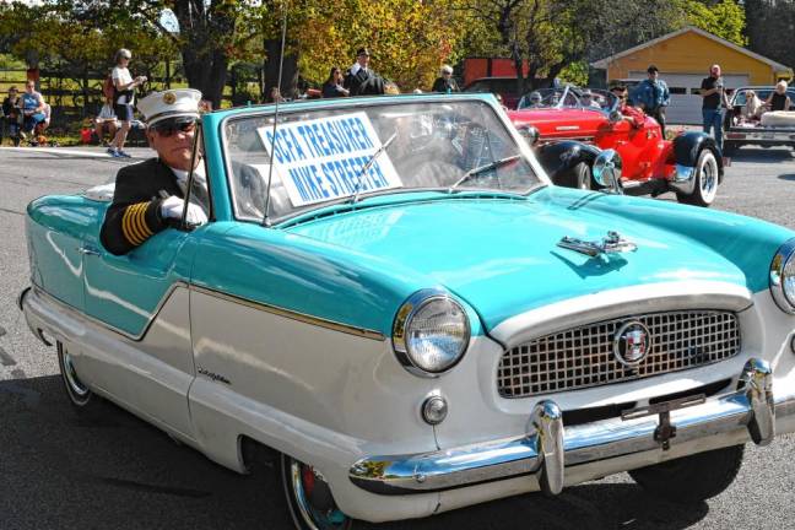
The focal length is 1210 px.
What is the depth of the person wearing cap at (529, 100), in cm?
1668.8
